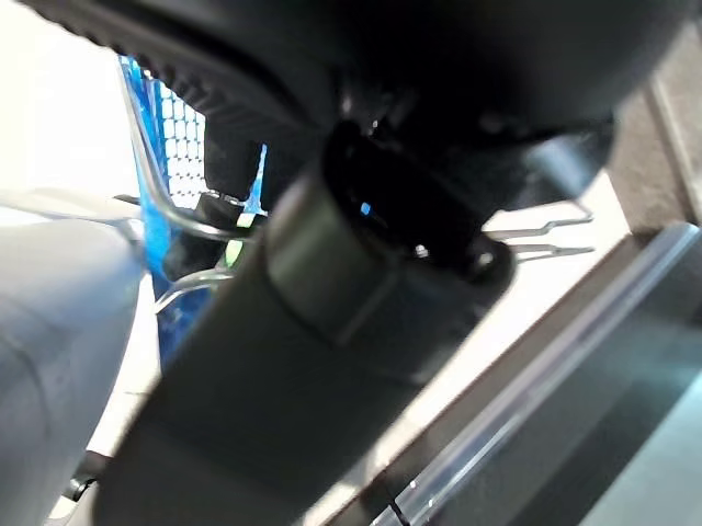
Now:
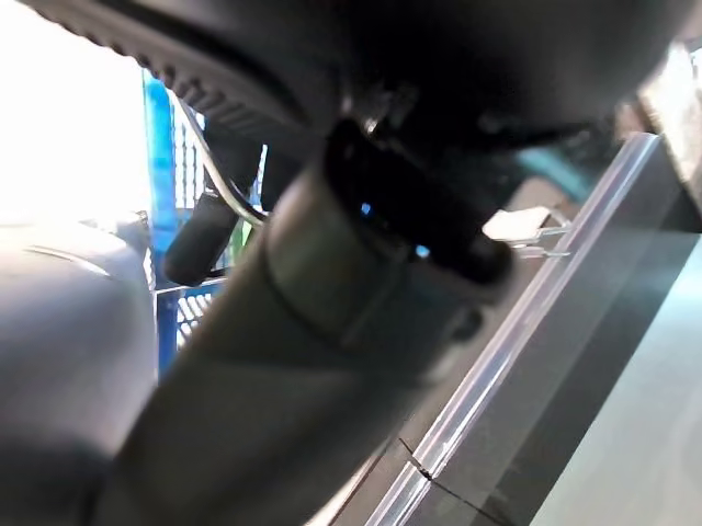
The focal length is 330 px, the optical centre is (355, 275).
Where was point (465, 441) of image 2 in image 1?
[456, 500]
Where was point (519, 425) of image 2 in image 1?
[517, 497]
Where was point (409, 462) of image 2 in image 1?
[390, 507]
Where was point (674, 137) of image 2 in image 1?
out of view
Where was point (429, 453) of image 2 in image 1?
[413, 502]
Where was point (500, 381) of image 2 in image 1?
[506, 442]
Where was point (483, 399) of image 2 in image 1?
[484, 457]
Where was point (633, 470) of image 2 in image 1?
out of view
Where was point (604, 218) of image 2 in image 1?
[637, 295]
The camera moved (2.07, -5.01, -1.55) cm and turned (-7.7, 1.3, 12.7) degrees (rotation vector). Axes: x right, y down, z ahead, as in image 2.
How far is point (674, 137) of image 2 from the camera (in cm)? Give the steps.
Match in image 1: out of view, so can't triangulate
Depth by eye ≈ 67.0 cm
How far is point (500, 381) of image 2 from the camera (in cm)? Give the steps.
Match in image 1: (506, 442)
Lens distortion: small
Without the rotation = (506, 442) rotated by (7.7, -1.3, -12.7) degrees = (516, 355)
Parallax in y = 355 - 381 = -26 px
Pixels from centre = 355 - 275 = 80 px
Depth = (focal length · move down - pixels from centre · move ahead) / parallax = (330 · (-5.01) - 80 · (-1.55)) / (-26) = (-1653.3 - (-124)) / (-26) = -1529.3 / (-26) = 58.8 cm
